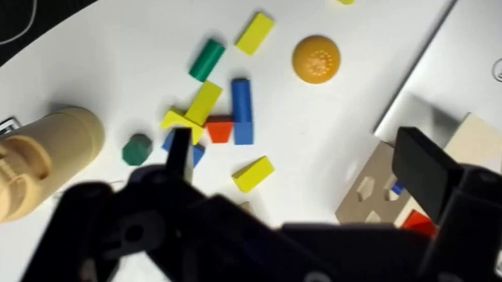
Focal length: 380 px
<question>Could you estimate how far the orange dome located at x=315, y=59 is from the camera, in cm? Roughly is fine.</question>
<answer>Approx. 54 centimeters.</answer>
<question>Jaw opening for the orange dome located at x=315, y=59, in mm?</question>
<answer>Approx. 69 millimeters.</answer>
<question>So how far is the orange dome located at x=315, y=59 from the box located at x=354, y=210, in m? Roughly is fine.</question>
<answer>Approx. 0.23 meters.</answer>
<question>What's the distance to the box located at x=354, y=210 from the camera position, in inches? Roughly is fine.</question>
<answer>Approx. 22 inches.</answer>
